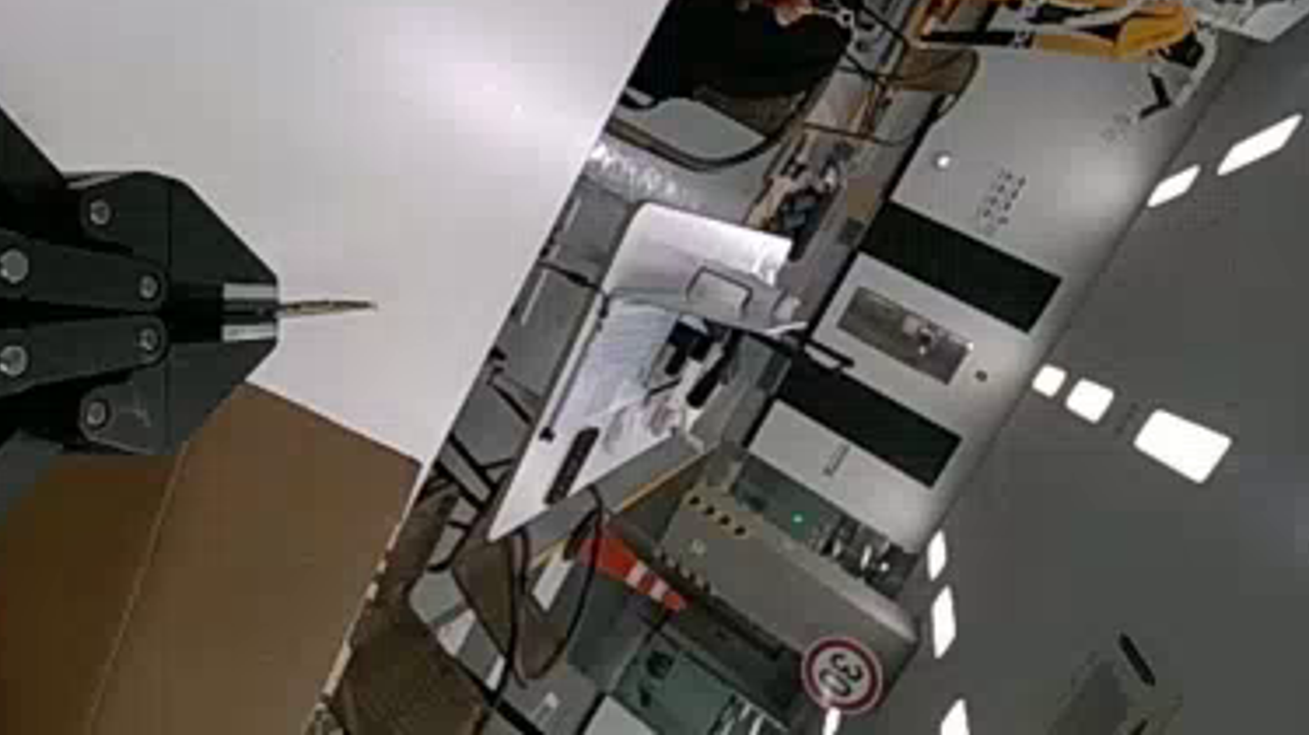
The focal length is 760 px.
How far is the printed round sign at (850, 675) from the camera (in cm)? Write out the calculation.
Actual span ~ 44.2 cm
Opposite edges: (803, 675), (880, 675)
Span in pixels = 880 - 803 = 77 px
Distance = focal length * actual span / span in pixels = 760 * 44.2 / 77 = 436.3 cm
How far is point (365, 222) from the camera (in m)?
0.439
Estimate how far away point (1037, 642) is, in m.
4.620
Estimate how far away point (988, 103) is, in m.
8.915
